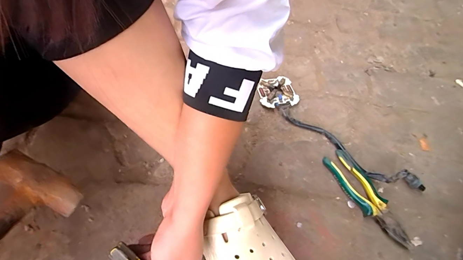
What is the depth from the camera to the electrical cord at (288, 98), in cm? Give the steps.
Opposite edges: (259, 81), (422, 190)
True span across the view ≈ 40.1 cm
Span in the image = √((422 - 259)² + (190 - 81)²) = 196 px
Focal length ≈ 260 px
Distance from the camera = focal length · true span / span in the image = 260 · 40.1 / 196 = 53.2 cm
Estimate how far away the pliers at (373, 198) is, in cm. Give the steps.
Opposite edges: (335, 152), (411, 244)
True span across the view ≈ 21.7 cm
Span in the image = √((411 - 335)² + (244 - 152)²) = 119 px
Distance from the camera = focal length · true span / span in the image = 260 · 21.7 / 119 = 47.4 cm
